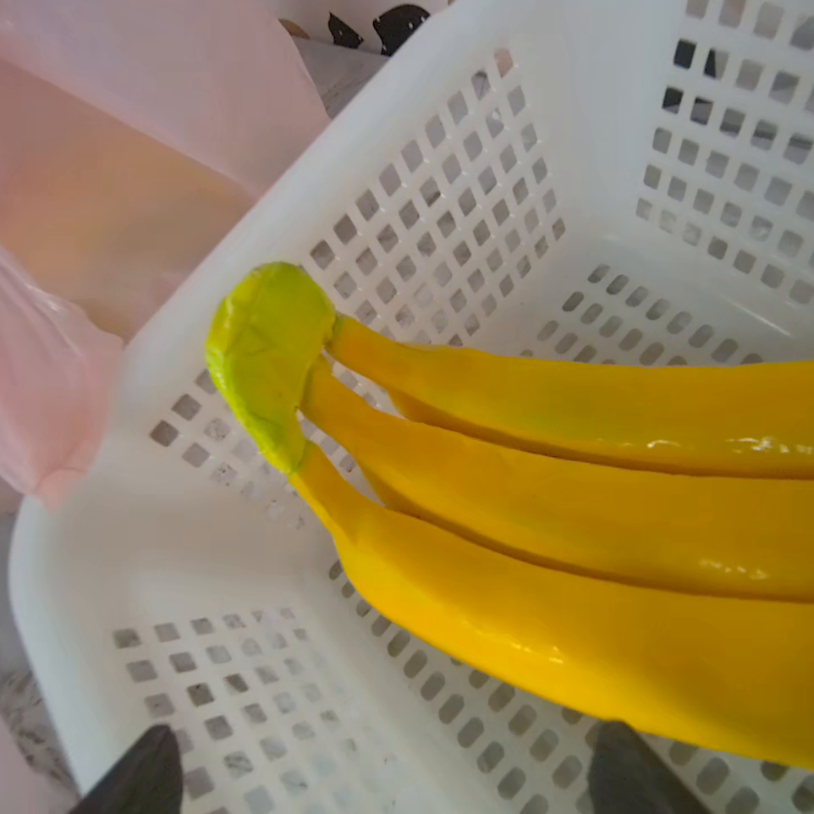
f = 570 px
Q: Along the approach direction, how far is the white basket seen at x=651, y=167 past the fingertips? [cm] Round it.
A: 18 cm
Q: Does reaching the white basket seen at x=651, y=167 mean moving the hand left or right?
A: right
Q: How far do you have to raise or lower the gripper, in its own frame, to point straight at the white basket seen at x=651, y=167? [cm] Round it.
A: up 7 cm
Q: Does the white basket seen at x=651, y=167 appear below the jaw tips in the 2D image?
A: no
